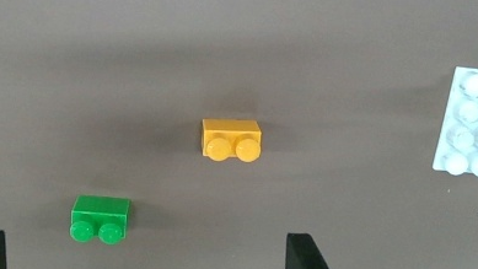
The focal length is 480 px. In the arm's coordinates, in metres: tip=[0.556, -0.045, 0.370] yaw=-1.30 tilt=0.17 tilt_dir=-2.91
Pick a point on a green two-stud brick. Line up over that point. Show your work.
Green two-stud brick: pixel (96, 215)
Where the gripper would land: (171, 35)
Offset right in the picture ≈ -0.089 m
Offset up in the picture ≈ -0.200 m
Picture right, in the arm's axes = (cos(yaw), sin(yaw)) = (cos(-1.30), sin(-1.30)) = (0.267, -0.964)
Picture up, in the arm's axes = (-sin(yaw), cos(yaw)) = (0.964, 0.267)
Move = offset right · picture right + offset up · picture up = -0.089 · (0.267, -0.964) + (-0.200) · (0.964, 0.267) = (-0.217, 0.032) m
Target = tip + move = (0.556, -0.045) + (-0.217, 0.032) = (0.339, -0.013) m
Distance to move = √((-0.217)² + 0.032²) = 0.219 m
Lined up before the move (within 0.02 m)? 0.219 ≥ 0.02, so no
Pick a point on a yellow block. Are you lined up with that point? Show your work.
Yellow block: pixel (225, 138)
Where the gripper would land: (171, 35)
Offset right in the picture ≈ 0.058 m
Offset up in the picture ≈ -0.106 m
Picture right, in the arm's axes = (cos(yaw), sin(yaw)) = (cos(-1.30), sin(-1.30)) = (0.267, -0.964)
Picture up, in the arm's axes = (-sin(yaw), cos(yaw)) = (0.964, 0.267)
Move = offset right · picture right + offset up · picture up = 0.058 · (0.267, -0.964) + (-0.106) · (0.964, 0.267) = (-0.087, -0.084) m
Target = tip + move = (0.556, -0.045) + (-0.087, -0.084) = (0.469, -0.129) m
Distance to move = √((-0.087)² + (-0.084)²) = 0.121 m
Lined up (within 0.02 m)? 0.121 ≥ 0.02, so no
